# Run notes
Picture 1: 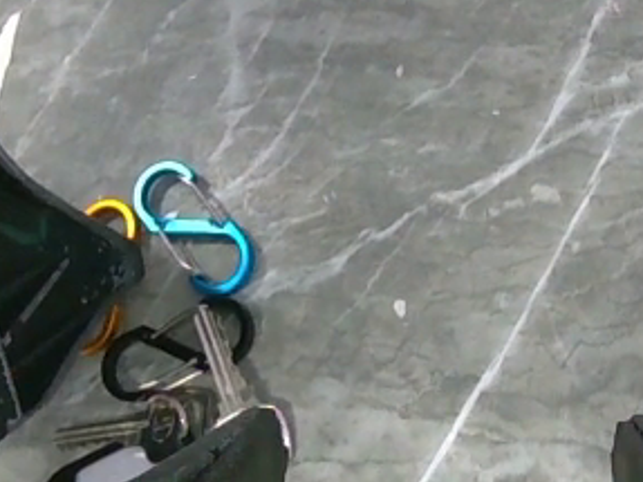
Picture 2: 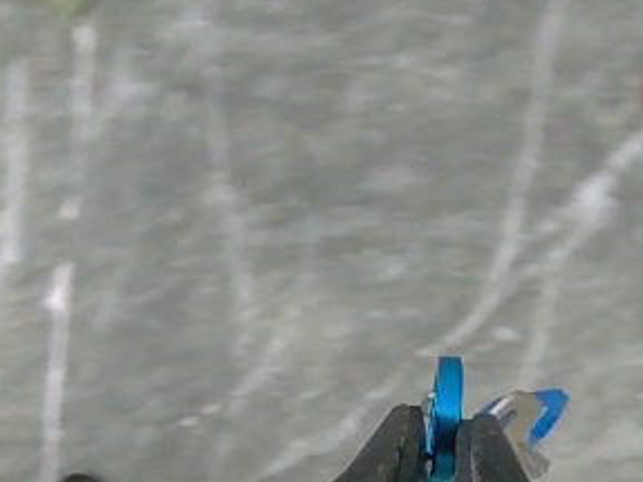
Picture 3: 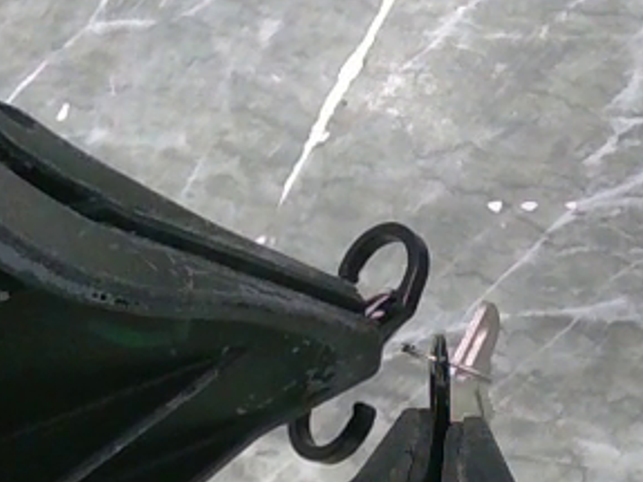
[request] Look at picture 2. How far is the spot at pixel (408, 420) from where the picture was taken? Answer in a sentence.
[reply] I'd say 13.4 centimetres.
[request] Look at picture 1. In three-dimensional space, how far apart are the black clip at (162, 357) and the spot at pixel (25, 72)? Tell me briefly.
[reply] Estimated: 11.9 centimetres.
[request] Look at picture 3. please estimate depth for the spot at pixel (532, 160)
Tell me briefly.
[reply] Depth: 27.4 centimetres.
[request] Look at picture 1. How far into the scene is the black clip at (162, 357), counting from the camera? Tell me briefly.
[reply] Approximately 28.8 centimetres.
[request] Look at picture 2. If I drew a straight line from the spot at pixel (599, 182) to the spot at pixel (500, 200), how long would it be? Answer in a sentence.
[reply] The distance is about 3.6 centimetres.
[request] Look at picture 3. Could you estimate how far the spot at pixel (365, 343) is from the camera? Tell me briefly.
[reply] Close to 16.8 centimetres.
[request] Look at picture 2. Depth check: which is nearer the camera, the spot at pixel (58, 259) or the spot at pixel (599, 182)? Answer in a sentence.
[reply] Pretty sure it's the spot at pixel (599, 182).
